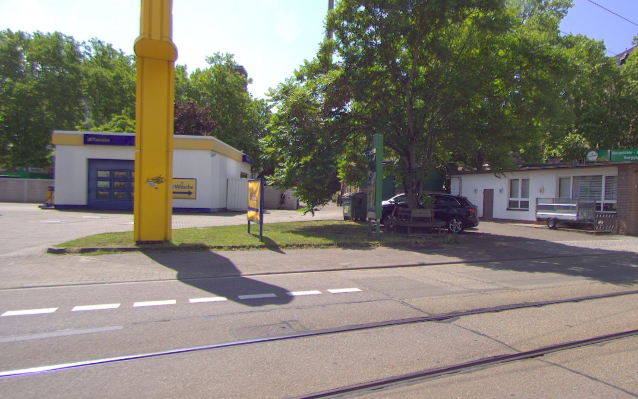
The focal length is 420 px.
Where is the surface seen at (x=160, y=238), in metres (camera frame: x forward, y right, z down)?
(11.24, -4.02, 0.95)

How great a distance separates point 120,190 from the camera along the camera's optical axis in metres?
33.1

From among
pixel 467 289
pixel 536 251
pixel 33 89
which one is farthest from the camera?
pixel 33 89

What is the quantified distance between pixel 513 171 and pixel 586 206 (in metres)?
5.54

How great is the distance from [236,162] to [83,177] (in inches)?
429

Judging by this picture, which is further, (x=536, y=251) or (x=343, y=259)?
(x=536, y=251)

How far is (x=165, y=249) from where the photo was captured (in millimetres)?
10633

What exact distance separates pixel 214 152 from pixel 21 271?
20117mm

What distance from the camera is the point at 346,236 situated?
13.1 m

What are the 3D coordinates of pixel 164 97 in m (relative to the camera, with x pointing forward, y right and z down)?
(11.20, -3.89, -2.48)

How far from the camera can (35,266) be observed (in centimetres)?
875

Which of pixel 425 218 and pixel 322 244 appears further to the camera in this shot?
pixel 425 218

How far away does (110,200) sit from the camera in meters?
27.0

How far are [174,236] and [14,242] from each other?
13.2ft

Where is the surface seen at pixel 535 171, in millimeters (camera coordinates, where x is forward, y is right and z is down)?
(24052, 12739, -1591)

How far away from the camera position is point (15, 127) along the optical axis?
4992 cm

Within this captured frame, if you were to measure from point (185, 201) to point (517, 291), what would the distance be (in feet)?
75.3

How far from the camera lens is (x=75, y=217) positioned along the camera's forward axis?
19091 millimetres

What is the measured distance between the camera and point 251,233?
12.7 meters

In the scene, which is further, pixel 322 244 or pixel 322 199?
pixel 322 199

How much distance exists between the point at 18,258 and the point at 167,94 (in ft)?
15.8

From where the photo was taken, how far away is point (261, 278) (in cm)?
776

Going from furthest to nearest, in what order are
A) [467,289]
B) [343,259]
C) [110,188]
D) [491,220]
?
[110,188]
[491,220]
[343,259]
[467,289]
